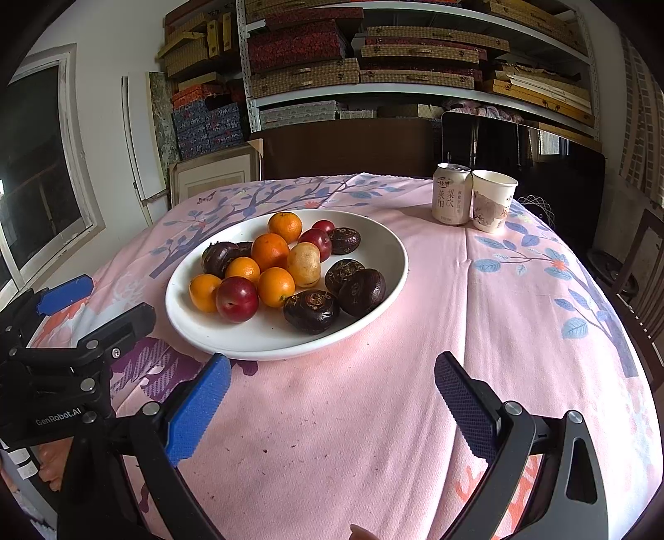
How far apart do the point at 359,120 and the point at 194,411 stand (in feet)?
3.979

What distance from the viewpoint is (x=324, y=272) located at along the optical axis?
0.278 meters

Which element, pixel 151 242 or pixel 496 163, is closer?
pixel 151 242

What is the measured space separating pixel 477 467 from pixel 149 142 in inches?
69.82

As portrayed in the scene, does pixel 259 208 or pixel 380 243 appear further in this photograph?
pixel 259 208

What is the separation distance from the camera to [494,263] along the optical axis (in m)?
0.266

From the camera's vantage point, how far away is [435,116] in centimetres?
96.9

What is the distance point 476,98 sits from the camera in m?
0.803

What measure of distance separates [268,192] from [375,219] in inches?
11.57

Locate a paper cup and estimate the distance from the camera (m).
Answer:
(493, 200), 0.297 m

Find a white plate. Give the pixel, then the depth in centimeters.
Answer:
[386,249], 27.4 centimeters

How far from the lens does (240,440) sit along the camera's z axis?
0.143 metres

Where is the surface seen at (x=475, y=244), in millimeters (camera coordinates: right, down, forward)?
(192, -53, 305)

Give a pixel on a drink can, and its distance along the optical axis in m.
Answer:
[451, 193], 0.332 m

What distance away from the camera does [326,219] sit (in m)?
0.347

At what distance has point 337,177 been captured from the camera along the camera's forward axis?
1.963 ft

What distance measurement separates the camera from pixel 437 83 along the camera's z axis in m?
0.803

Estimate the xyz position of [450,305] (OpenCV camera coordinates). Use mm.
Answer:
(111, 21, 225)

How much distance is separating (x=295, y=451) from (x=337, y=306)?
0.118 metres

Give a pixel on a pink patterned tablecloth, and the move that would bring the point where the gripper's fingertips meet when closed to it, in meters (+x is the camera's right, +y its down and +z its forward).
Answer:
[374,416], offset (0.026, 0.052, 0.024)

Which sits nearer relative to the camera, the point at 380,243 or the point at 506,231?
the point at 380,243
